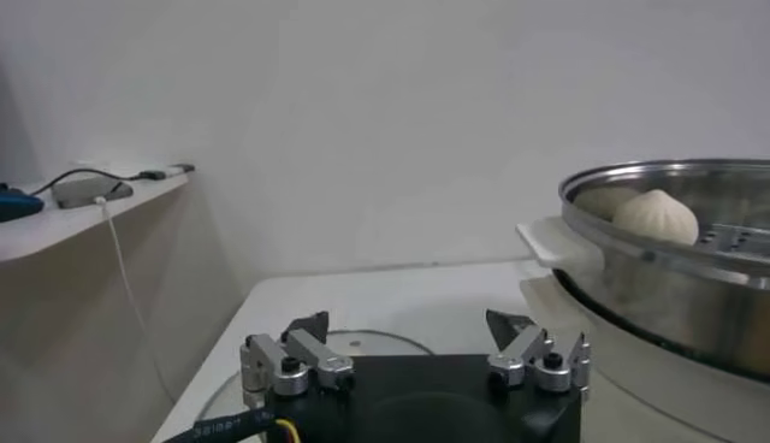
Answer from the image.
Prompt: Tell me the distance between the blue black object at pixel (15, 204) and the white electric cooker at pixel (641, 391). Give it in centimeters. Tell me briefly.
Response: Looks like 65.9 centimeters.

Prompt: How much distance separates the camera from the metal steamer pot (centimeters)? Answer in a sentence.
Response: It's about 23.2 centimeters away.

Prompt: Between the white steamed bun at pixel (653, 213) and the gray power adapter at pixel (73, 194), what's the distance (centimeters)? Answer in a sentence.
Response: They're about 69.3 centimeters apart.

